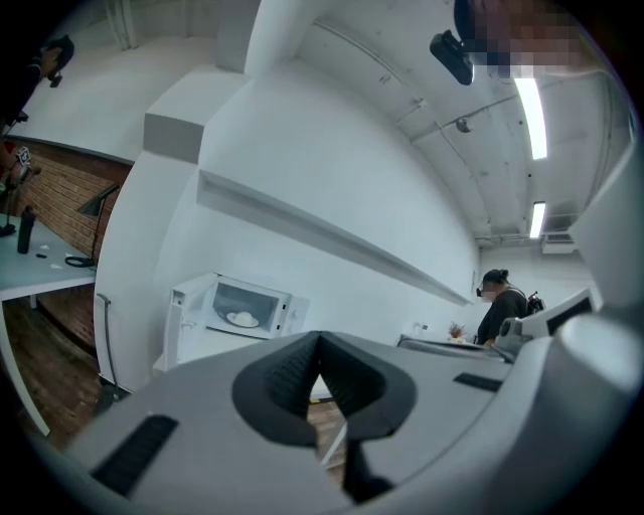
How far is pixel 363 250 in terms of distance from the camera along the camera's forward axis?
125.1 centimetres

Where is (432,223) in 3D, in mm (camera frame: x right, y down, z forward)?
(1289, -383, 1530)

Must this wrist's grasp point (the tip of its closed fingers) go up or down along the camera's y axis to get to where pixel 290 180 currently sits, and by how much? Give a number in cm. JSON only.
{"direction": "up", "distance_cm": 50.1}

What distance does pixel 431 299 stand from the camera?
1757 mm

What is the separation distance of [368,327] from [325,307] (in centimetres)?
50.7

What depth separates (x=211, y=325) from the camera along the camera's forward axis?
0.53 metres

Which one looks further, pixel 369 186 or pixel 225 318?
pixel 369 186

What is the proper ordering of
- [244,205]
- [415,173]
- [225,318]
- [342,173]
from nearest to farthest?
[225,318] < [244,205] < [342,173] < [415,173]

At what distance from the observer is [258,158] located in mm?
746

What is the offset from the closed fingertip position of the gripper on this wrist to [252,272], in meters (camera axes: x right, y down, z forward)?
(-0.436, 0.042, 0.770)

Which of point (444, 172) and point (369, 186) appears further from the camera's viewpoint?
point (444, 172)

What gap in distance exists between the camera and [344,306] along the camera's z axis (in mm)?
1156

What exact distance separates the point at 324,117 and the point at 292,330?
1489 millimetres

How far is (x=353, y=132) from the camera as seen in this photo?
1.07 m

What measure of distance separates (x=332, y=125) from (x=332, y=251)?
101.7 cm

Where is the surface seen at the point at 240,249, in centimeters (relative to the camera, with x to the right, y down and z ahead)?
(-48.9, -4.0, 85.6)

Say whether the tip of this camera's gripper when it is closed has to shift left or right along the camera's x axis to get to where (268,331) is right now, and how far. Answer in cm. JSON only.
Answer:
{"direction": "left", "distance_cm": 26.2}

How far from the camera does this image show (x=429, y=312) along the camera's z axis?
5.693 ft

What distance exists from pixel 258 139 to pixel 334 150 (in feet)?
1.75

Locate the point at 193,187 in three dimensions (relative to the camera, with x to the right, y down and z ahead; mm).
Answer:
(-696, -376, 639)

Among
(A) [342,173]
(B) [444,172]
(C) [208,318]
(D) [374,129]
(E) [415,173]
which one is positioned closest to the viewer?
(C) [208,318]

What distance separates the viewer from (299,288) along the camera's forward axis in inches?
39.60

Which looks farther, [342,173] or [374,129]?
[374,129]

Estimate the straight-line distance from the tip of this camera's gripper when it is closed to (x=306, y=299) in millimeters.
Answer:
605

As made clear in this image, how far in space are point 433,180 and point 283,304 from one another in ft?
7.62

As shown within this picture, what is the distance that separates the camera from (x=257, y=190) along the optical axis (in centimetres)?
75.2

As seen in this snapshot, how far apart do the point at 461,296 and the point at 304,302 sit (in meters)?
2.94
